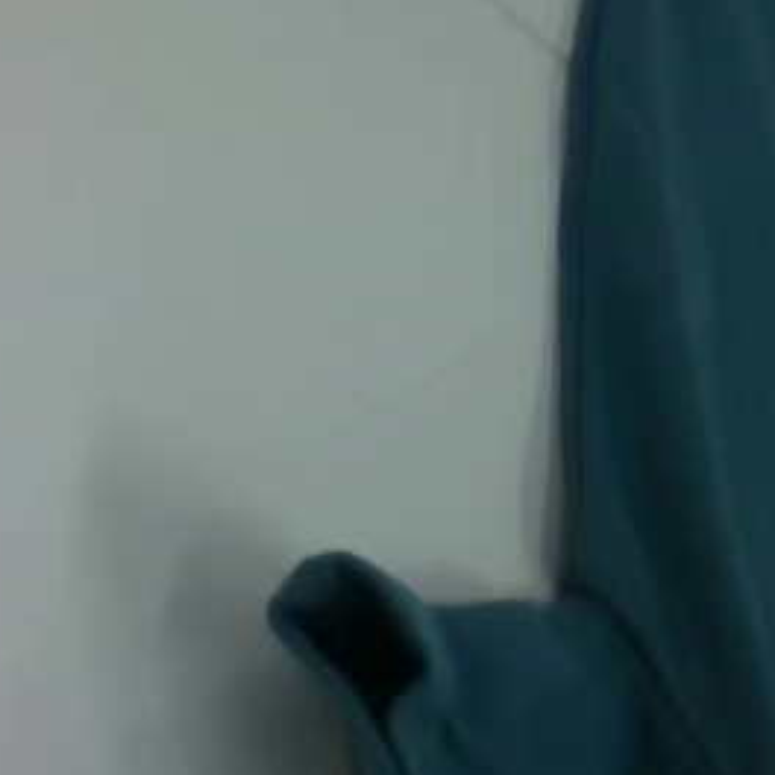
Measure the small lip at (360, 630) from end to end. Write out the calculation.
True size ≈ 2.3 cm
Edges: (297, 568), (418, 688)
Size in the image = √((418 − 297)² + (688 − 568)²) = 170 px
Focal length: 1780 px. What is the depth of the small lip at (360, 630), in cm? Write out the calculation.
Distance = focal length × true size ÷ size in the image = 1780 × 2.3 ÷ 170 = 24.1 cm
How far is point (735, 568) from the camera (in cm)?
28.8
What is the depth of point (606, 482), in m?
0.29
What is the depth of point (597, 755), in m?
0.26
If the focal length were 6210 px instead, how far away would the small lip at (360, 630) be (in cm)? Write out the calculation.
Distance = focal length × true size ÷ size in the image = 6210 × 2.3 ÷ 170 = 84.0 cm
